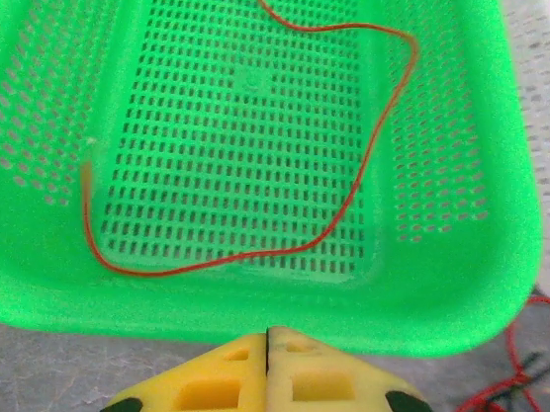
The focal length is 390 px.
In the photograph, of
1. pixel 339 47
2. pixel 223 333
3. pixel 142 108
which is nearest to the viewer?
pixel 223 333

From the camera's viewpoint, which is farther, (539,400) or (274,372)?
(539,400)

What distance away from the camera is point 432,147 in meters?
0.240

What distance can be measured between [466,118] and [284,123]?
118mm

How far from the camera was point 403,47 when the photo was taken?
0.938 feet

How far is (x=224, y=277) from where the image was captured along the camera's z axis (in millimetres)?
238

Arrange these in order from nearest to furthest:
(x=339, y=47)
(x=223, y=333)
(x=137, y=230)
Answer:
(x=223, y=333) → (x=137, y=230) → (x=339, y=47)

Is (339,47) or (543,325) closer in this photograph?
(543,325)

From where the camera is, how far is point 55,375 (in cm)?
21.0

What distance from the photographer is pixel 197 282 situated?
0.234 m

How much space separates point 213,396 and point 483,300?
0.452 feet

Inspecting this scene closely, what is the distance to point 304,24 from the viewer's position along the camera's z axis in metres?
0.315

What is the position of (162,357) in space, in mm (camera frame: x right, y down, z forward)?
(-65, 87, 223)

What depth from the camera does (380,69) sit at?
30.3 centimetres

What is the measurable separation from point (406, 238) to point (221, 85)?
169 millimetres

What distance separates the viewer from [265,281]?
23.9 centimetres

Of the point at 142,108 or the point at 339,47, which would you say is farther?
the point at 339,47

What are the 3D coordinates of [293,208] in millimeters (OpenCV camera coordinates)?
(12, 2, 261)

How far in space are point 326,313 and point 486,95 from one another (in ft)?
0.491

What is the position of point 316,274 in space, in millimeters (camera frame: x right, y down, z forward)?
(26, 43, 248)

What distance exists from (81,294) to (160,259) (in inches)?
3.76

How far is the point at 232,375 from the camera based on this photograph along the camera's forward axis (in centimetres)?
7.1

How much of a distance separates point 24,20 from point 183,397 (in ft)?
0.643
